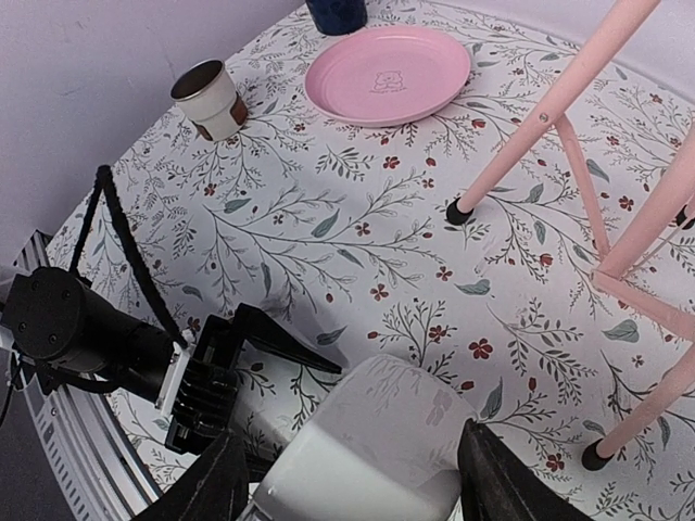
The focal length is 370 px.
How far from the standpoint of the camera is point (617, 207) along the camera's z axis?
10.94 inches

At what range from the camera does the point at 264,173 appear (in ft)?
1.288

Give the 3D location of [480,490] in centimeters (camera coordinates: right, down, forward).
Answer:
(3.4, 5.9, 7.8)

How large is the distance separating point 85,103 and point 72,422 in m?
0.479

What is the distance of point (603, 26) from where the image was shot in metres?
0.102

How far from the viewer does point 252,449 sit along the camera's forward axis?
263 millimetres

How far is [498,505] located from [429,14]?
602 mm

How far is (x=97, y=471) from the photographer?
0.906 ft

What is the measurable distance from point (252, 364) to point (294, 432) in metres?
0.069

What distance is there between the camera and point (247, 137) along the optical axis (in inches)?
16.92

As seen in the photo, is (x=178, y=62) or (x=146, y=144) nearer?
(x=146, y=144)

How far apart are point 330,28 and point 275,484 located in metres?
0.575

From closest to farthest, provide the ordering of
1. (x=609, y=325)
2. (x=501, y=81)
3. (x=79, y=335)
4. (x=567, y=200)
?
(x=79, y=335), (x=609, y=325), (x=567, y=200), (x=501, y=81)

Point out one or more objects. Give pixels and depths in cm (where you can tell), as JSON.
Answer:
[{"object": "metronome", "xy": [369, 457]}, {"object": "small brown-and-white cup", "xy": [209, 98], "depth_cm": 37.8}]

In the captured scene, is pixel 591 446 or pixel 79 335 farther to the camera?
pixel 591 446

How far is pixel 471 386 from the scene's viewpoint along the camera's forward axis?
0.249 m

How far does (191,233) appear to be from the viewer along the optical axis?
1.247 feet

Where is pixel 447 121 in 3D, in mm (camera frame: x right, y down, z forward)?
(105, -146, 366)
